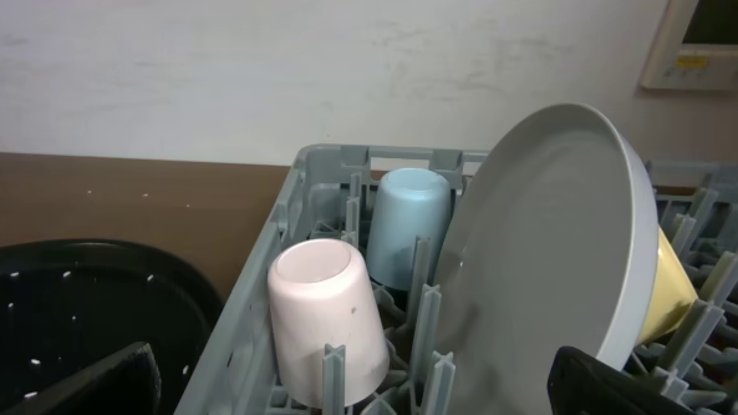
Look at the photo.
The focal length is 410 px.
### Relative to the gripper, how far over to the left or right is the plate at (523, 222)? Report lengths in centimetres.
For the plate at (523, 222): 10.8 cm to the right.

### How much reach is still needed along the approach axis to get level with the plate at (523, 222)? Report lengths in centimetres.
15.5 cm more.

